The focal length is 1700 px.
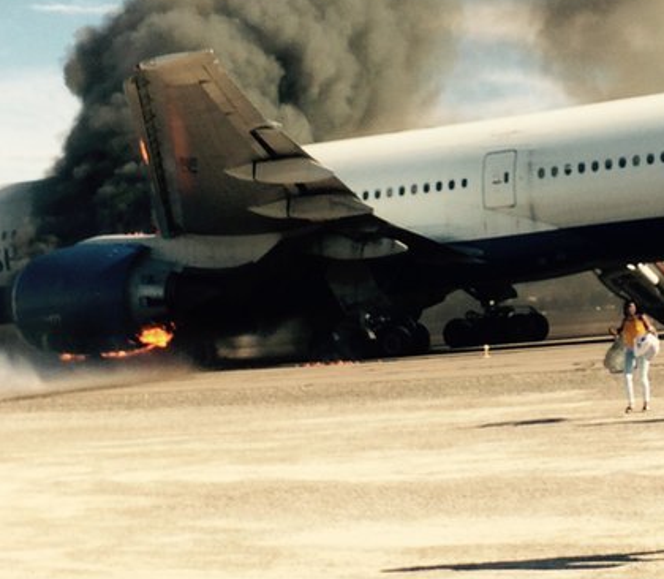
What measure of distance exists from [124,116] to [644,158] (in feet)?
64.1

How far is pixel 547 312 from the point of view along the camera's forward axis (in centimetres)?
4308

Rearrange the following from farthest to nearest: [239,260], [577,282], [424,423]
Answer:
[577,282] > [239,260] > [424,423]

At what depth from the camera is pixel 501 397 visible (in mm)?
22565

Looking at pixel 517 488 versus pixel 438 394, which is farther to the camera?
pixel 438 394

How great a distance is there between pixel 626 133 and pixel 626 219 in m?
1.57

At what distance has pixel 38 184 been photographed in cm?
4401

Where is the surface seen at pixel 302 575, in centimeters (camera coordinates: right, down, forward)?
(-18, 184, 1128)

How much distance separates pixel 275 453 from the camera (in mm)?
18447

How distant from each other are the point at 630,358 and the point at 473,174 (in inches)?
542

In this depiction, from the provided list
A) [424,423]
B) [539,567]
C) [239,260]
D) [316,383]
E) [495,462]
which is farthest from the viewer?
[239,260]

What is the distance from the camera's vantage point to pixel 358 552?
11.9m

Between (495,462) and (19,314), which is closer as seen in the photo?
(495,462)

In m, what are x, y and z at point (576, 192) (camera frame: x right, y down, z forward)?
(4.55, -1.80, 31.44)

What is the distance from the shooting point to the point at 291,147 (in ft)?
100

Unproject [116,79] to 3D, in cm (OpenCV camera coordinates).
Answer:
(-621, -605, 4940)

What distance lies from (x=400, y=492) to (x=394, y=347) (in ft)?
61.3

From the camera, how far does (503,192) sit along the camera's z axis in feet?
106

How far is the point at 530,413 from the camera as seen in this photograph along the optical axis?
2027cm

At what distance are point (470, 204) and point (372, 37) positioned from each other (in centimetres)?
2095

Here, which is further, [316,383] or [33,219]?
[33,219]

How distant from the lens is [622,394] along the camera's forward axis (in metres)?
21.6

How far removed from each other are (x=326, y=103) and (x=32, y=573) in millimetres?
39631
